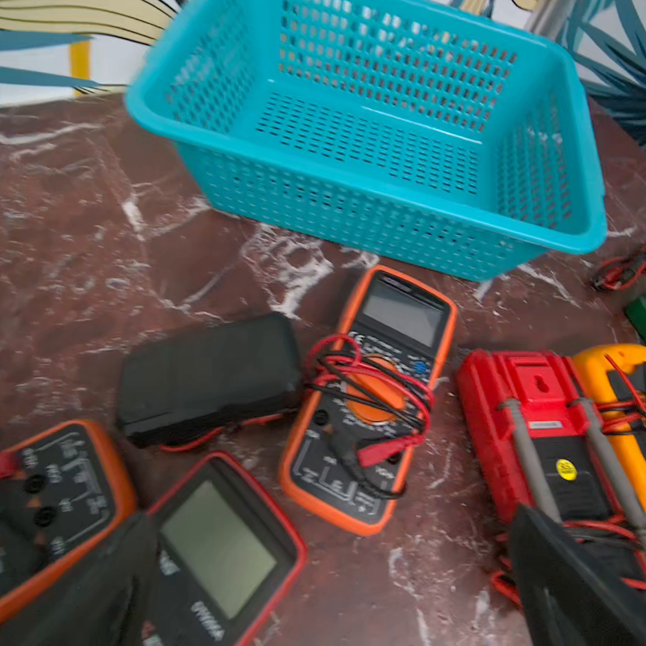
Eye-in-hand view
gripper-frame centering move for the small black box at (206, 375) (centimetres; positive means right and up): (-8.2, -5.2)
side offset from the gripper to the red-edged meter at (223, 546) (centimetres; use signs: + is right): -6.3
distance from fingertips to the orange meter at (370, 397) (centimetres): 15.1
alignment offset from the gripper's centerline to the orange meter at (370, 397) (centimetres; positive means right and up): (2.4, -6.8)
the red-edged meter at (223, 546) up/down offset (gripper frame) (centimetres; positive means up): -11.7
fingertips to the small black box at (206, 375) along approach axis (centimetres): 13.4
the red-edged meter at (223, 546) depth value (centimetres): 21.0
